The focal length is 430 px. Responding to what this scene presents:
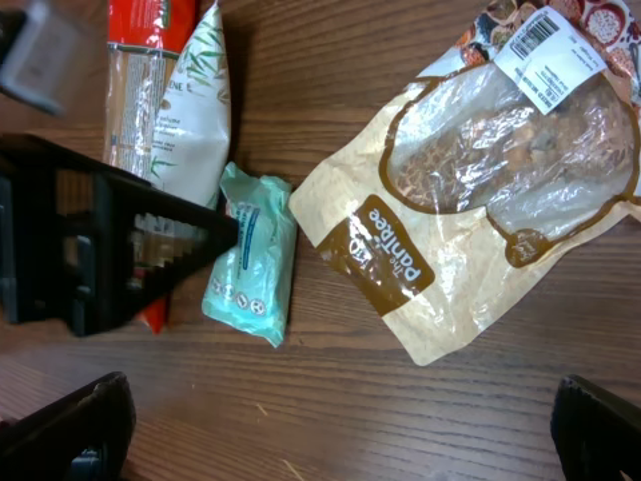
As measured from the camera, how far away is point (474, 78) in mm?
253

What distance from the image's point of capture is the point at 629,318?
0.237 meters

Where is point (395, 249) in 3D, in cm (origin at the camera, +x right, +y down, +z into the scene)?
(4.9, 0.6, 27.8)

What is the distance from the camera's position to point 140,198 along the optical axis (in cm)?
18.1

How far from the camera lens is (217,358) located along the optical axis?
15.36 inches

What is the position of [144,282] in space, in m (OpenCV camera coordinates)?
(-0.078, 0.019, 0.196)

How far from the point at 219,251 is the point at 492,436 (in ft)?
0.693

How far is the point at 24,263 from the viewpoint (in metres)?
0.173

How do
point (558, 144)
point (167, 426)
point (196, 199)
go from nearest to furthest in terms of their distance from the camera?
point (558, 144) → point (196, 199) → point (167, 426)

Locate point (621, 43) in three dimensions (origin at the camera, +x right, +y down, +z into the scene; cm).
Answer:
(15.8, -10.4, 21.8)

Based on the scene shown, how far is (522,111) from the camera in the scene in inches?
9.29

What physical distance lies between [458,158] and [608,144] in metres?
0.076

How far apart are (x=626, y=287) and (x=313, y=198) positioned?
0.666 ft

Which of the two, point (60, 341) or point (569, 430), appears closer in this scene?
point (569, 430)

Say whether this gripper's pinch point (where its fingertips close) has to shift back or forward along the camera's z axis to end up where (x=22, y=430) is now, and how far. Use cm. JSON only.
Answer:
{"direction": "back", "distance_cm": 2.6}

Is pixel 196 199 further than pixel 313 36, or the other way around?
pixel 196 199

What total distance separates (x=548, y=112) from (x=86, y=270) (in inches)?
9.35

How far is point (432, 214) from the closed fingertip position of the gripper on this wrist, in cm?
18.3

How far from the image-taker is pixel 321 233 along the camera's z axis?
31.0 cm

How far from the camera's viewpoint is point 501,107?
24.3cm

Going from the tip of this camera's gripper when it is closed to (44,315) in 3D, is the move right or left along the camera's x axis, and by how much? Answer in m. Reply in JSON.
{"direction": "left", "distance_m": 0.118}

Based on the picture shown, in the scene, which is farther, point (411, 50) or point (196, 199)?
point (196, 199)

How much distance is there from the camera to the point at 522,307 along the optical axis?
0.869 feet

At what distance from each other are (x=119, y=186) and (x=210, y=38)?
0.628ft

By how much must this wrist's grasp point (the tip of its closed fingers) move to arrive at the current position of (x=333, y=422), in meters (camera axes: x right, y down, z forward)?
(0.006, 0.107, 0.241)

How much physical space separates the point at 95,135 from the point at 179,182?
0.171 m

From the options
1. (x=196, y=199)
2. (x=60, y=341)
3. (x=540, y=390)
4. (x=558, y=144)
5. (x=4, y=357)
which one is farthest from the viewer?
(x=4, y=357)
